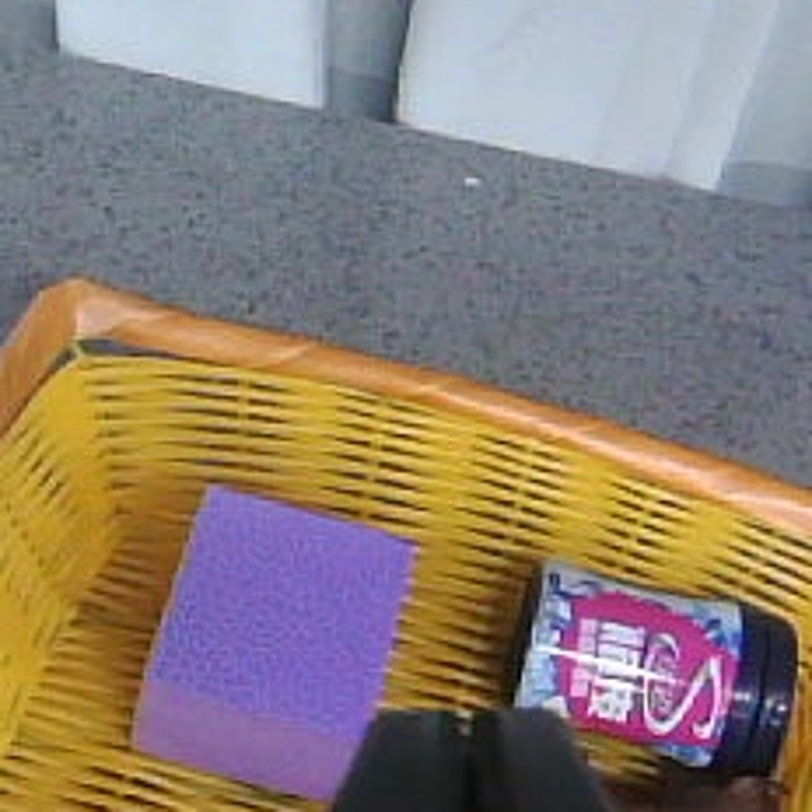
1. Quick one: depth of the purple block? Tell me briefly.
Depth: 18in.
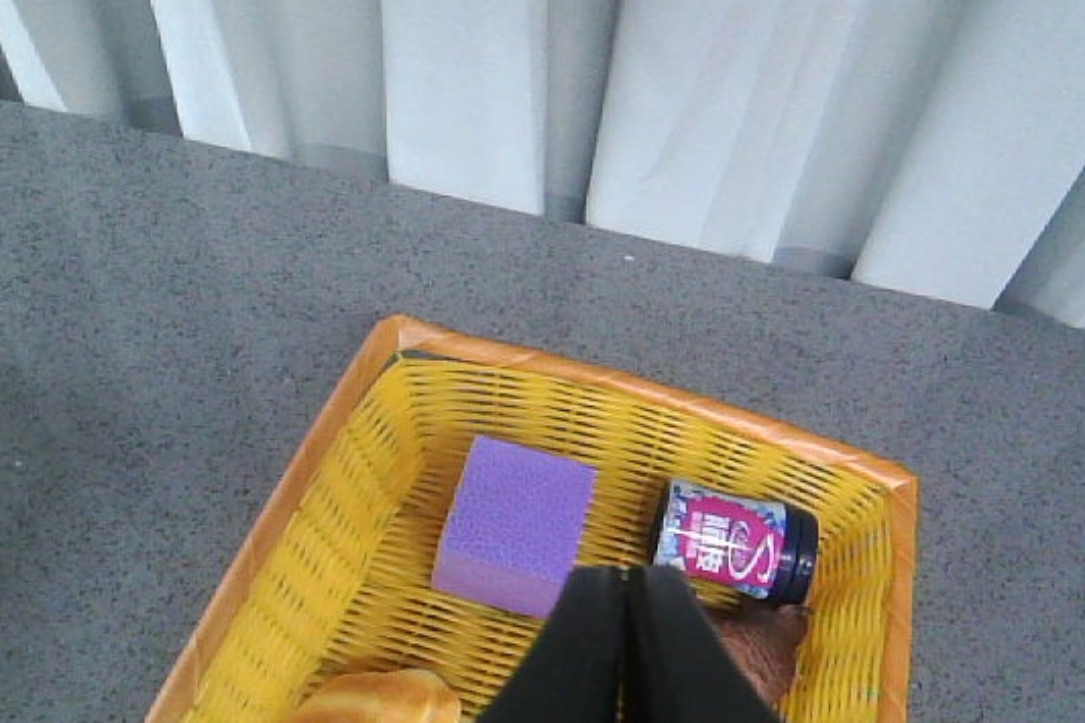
2. Quick one: depth of the purple block? Tell me briefly.
Depth: 18in.
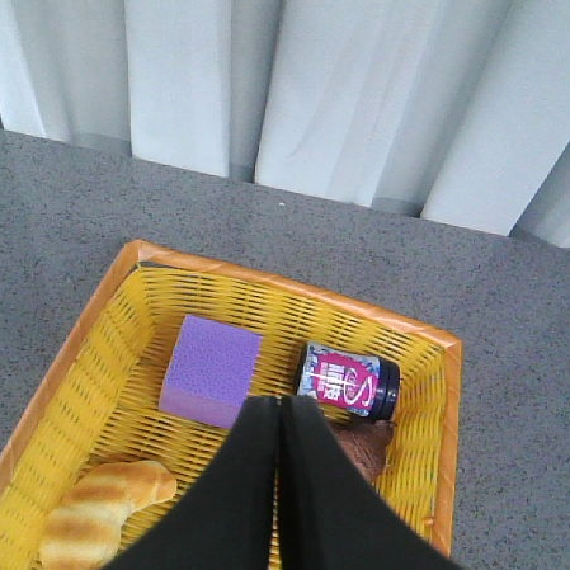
3. Quick one: depth of the jar? Tell me briefly.
Depth: 19in.
